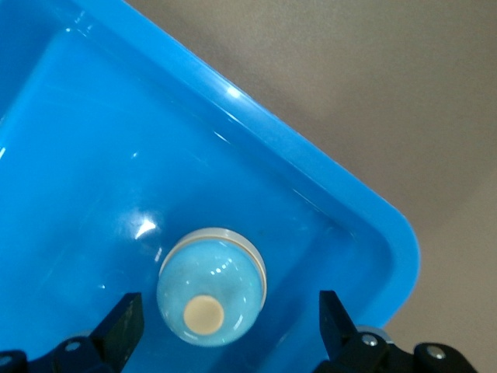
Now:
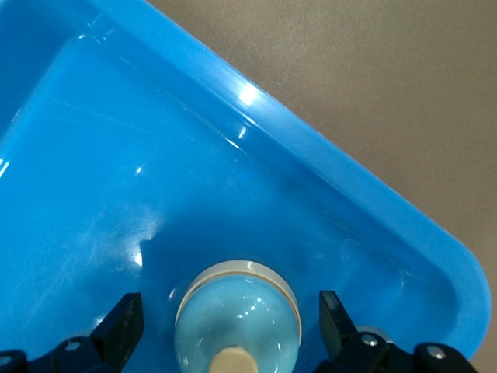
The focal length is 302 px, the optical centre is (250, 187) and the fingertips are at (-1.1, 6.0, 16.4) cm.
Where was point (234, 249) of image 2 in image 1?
[212, 218]
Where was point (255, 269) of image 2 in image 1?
[228, 235]
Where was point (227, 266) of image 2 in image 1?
[205, 231]
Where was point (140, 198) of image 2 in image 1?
[132, 176]
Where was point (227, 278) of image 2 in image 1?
[204, 242]
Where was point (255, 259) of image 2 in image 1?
[229, 227]
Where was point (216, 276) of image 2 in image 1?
[195, 239]
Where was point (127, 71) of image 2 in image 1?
[113, 62]
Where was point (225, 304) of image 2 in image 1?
[200, 262]
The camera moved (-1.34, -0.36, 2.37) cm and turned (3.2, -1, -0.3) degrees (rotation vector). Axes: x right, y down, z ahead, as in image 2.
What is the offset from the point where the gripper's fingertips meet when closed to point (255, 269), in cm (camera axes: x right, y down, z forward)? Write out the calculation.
Match in image 1: (228, 235)
Lens distortion: small
Corrected for the turn = (228, 235) rotated by (-3.2, 1, 0.3) degrees = (233, 252)
Disparity in x = 233 - 255 = -22 px
Pixels from centre = 233 - 250 = -17 px
Depth = (focal length · move right - pixels from centre · move ahead) / disparity = (302 · (-1.34) - (-17) · 2.37) / (-22) = (-404.68 - (-40.29)) / (-22) = -364.39 / (-22) = 16.6 cm
Right of the camera = (x - centre x) · depth / focal length = (255 - 250) · 16.6 / 302 = 0.3 cm
Down from the camera = (y - centre y) · depth / focal length = (269 - 187) · 16.6 / 302 = 4.5 cm
From the fingertips = (right, down, depth) - fingertips = (0.3, 4.5, 16.6) - (-1.1, 6.0, 16.4) = (1.4, -1.5, 0.2) cm
Between the fingers? maybe
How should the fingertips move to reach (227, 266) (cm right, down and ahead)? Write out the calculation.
Match in image 1: (205, 231)
Lens distortion: small, but there's too little parallax to triangulate reliably
Depth by eye ≈ 15.8 cm
Right of the camera = (x - centre x) · depth / focal length = (227 - 250) · 15.8 / 302 = -1.2 cm
Down from the camera = (y - centre y) · depth / focal length = (266 - 187) · 15.8 / 302 = 4.1 cm
From the fingertips = (right, down, depth) - fingertips = (-1.2, 4.1, 15.8) - (-1.1, 6.0, 16.4) = (-0.1, -1.9, -0.6) cm
Between the fingers? no
